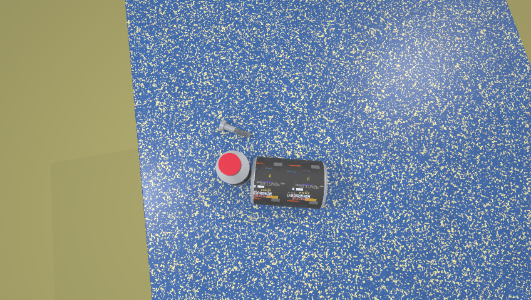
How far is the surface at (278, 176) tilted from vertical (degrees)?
82°
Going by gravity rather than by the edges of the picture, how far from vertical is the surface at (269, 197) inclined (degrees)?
45°
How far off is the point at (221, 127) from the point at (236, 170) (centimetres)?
12 cm
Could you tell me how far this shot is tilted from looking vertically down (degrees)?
10°
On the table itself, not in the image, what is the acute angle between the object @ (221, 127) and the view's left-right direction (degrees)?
22°
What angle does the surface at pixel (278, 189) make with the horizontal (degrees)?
20°
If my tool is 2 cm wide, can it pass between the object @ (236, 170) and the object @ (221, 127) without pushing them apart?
yes
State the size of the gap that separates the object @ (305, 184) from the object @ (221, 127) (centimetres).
4 cm
